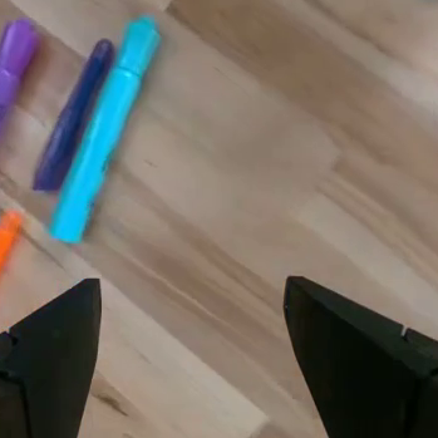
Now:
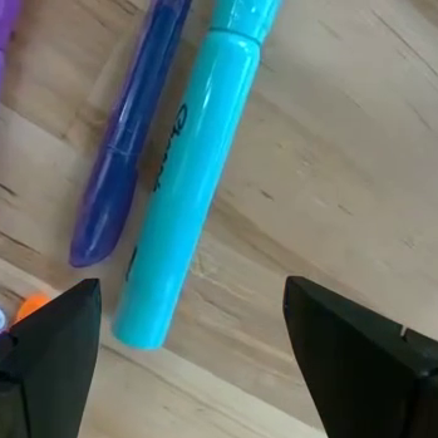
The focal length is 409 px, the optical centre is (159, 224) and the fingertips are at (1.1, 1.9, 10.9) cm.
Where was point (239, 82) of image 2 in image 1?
[124, 94]
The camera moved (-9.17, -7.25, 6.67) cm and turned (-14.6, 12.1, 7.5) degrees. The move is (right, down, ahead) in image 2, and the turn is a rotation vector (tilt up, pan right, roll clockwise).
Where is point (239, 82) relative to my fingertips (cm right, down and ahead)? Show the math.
In image 1: (124, 94)
Lens distortion: small
Corrected for the turn = (124, 94) rotated by (14.6, -12.1, -7.5) degrees = (-5, -31)
Disparity in x = -5 - 239 = -244 px
Pixels from centre = -5 - 159 = -164 px
Depth = (focal length · move right - pixels from centre · move ahead) / disparity = (409 · (-9.17) - (-164) · 6.67) / (-244) = (-3750.53 - (-1093.88)) / (-244) = -2656.65 / (-244) = 10.9 cm
Right of the camera = (x - centre x) · depth / focal length = (239 - 159) · 10.9 / 409 = 2.1 cm
Down from the camera = (y - centre y) · depth / focal length = (82 - 224) · 10.9 / 409 = -3.8 cm
From the fingertips = (right, down, depth) - fingertips = (2.1, -3.8, 10.9) - (1.1, 1.9, 10.9) = (1.0, -5.7, 0.0) cm
Between the fingers? no
